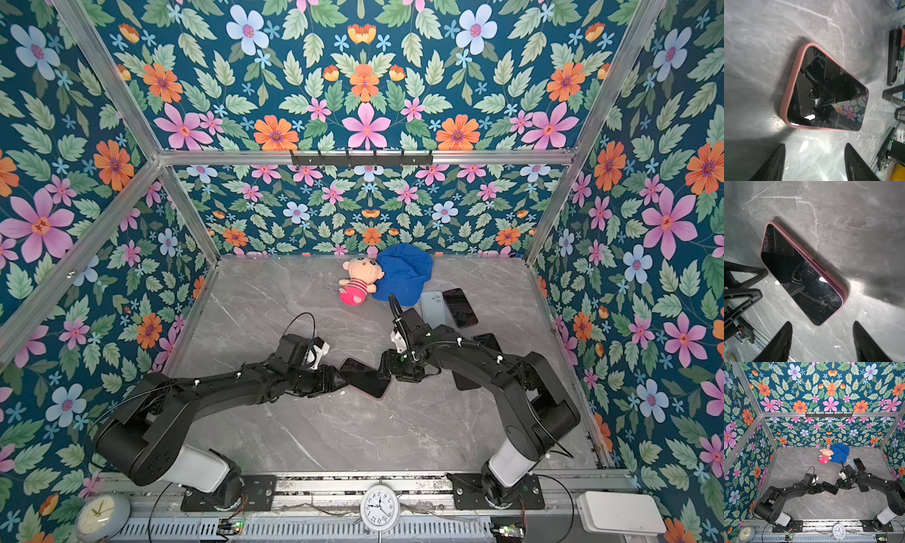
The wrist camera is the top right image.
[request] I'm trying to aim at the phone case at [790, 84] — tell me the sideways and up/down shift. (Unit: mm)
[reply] 21mm left, 54mm up
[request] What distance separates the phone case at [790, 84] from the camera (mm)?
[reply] 87mm
